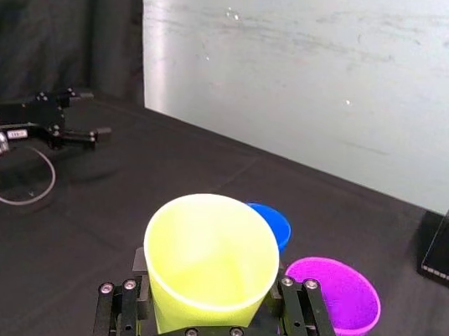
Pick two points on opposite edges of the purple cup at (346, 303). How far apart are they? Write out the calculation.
Real span ~ 6.3 cm
Opposite edges: (312, 257), (368, 332)
Span in the image = sqrt((368 - 312)**2 + (332 - 257)**2) = 94 px
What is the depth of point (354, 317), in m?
0.244
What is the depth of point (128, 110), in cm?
75.1
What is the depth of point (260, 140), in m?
0.910
